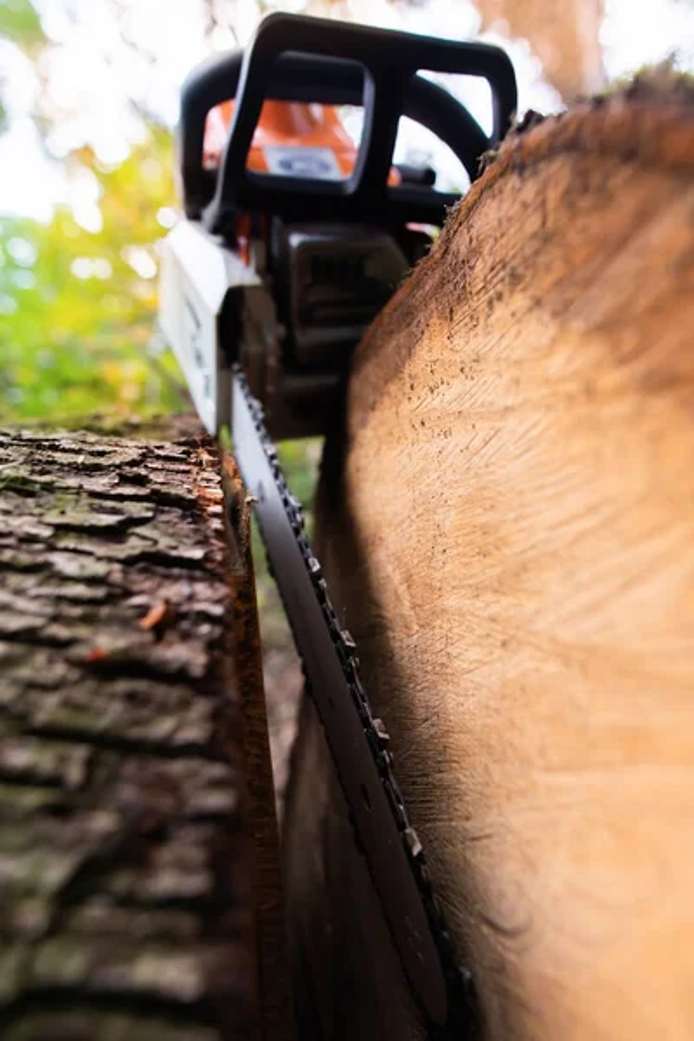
[request] From the camera, how far is the orange engine housing located at <288, 141>? Use a full sentence.
[reply] Seen from the camera, the orange engine housing located at <288, 141> lies at a depth of 72.2 cm.
